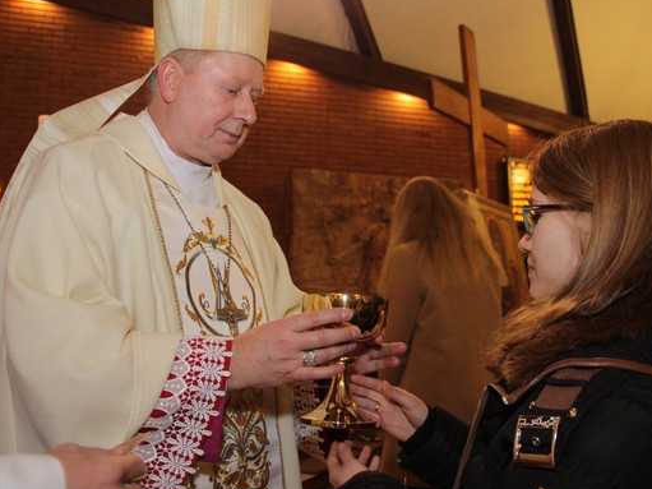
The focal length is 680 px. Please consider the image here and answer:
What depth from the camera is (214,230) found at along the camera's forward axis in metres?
2.14

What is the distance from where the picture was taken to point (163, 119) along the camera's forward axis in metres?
2.07

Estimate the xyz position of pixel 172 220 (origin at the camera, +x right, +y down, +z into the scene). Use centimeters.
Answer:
(-45, -7, 202)

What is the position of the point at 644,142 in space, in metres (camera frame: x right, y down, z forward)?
(0.64, -0.20, 1.36)

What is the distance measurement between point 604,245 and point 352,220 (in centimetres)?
838

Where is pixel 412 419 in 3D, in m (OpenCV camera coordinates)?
(0.24, 0.49, 1.91)

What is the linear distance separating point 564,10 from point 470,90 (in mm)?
4397

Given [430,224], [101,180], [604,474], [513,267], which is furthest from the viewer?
[513,267]

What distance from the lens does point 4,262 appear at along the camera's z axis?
167 centimetres

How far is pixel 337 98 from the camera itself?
402 inches

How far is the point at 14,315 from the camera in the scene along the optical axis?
1.48 m

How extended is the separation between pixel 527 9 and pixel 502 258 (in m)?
4.87

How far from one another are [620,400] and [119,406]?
987 mm

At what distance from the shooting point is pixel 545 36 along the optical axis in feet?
31.8

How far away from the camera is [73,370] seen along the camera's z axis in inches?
56.3

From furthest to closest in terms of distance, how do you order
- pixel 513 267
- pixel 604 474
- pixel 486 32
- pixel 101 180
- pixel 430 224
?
pixel 486 32
pixel 513 267
pixel 430 224
pixel 101 180
pixel 604 474

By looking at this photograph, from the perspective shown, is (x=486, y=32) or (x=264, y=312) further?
(x=486, y=32)

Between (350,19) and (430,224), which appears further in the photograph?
(350,19)

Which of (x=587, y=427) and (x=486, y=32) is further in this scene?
(x=486, y=32)

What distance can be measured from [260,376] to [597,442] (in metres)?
0.73

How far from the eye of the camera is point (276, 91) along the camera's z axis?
9810mm

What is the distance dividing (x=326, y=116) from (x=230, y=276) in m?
8.29

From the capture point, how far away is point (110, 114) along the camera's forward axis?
2.07m
